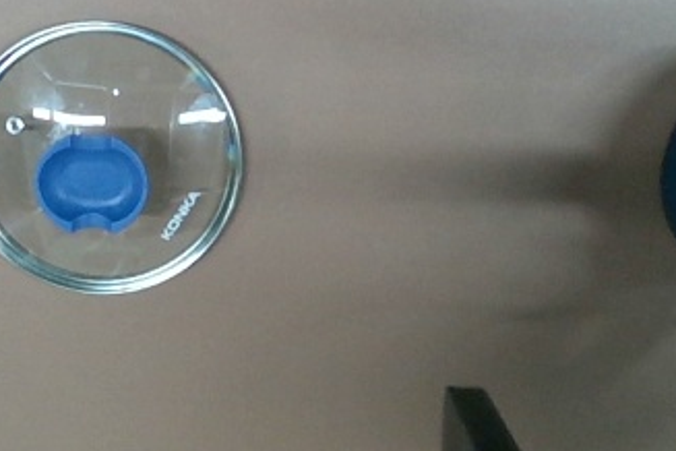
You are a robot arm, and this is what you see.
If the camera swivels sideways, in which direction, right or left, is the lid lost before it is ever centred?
Right.
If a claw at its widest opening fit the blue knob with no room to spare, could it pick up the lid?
No.
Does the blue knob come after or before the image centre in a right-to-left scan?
After.
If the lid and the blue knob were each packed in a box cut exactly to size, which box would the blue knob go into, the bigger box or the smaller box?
The smaller box.
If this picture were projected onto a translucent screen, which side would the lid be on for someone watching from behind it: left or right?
Right.
